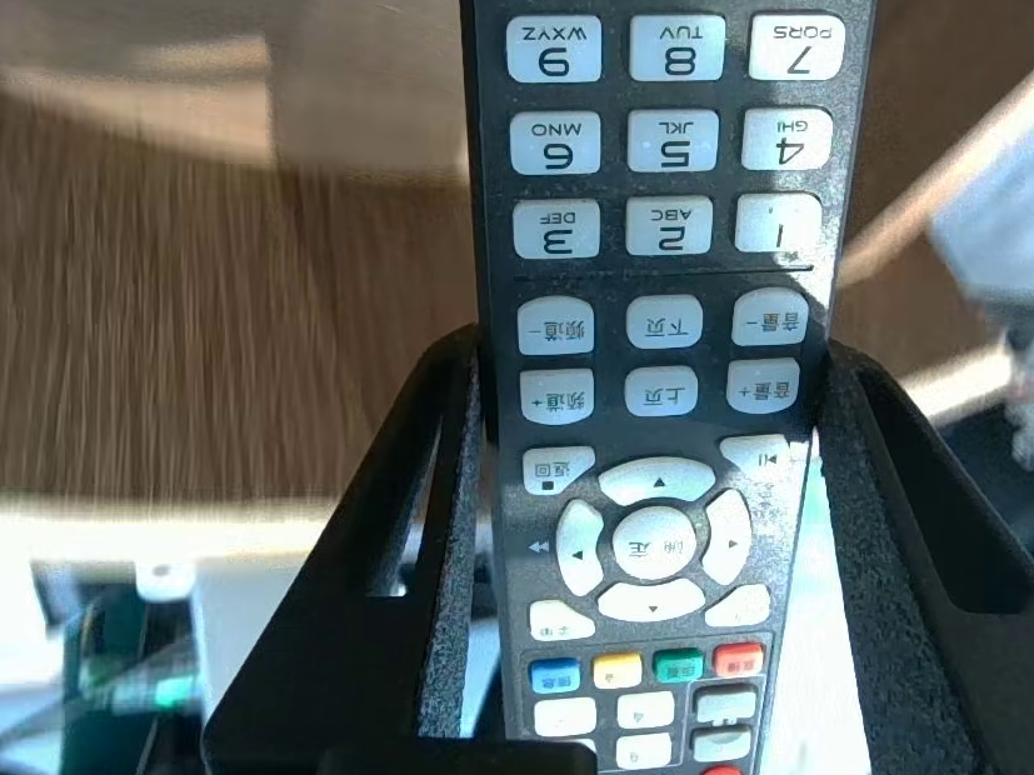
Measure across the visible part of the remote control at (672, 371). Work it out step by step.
Actual size ≈ 5.2 cm
Endpoints: (484, 371), (822, 371)
Apparent size = 822 - 484 = 338 px
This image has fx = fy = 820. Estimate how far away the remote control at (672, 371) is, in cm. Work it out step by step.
Distance = focal length × actual size / apparent size = 820 × 5.2 / 338 = 12.6 cm
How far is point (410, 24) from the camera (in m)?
0.195
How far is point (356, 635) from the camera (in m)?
0.080
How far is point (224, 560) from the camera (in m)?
0.165
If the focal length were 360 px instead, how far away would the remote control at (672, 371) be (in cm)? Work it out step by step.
Distance = focal length × actual size / apparent size = 360 × 5.2 / 338 = 5.5 cm
